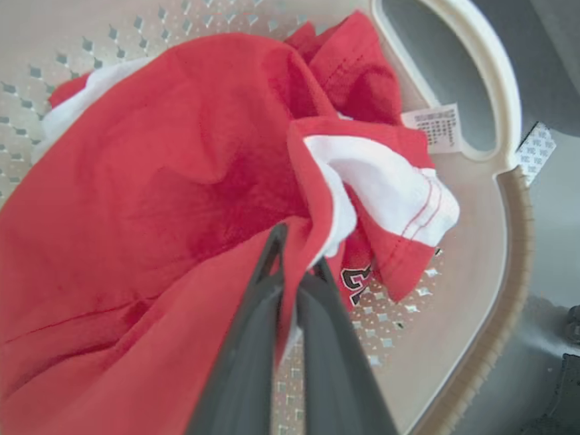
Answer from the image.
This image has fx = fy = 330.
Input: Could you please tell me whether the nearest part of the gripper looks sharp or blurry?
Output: It looks blurry.
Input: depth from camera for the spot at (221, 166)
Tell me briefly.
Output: 16.1 centimetres, roughly.
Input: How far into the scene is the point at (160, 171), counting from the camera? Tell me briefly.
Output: About 16.0 centimetres from the camera.
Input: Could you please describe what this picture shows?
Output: The picture looks down past a dark gripper at red and white fabric lying in a pale basket with a handle opening, with a grey surface outside it.
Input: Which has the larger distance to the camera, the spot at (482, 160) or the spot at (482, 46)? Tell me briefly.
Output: The spot at (482, 160), I'd say.
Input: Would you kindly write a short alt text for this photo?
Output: A gripper reaches over red and white fabric in a pale basket with a patterned surface.
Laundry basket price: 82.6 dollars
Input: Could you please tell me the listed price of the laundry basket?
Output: 82.6 dollars
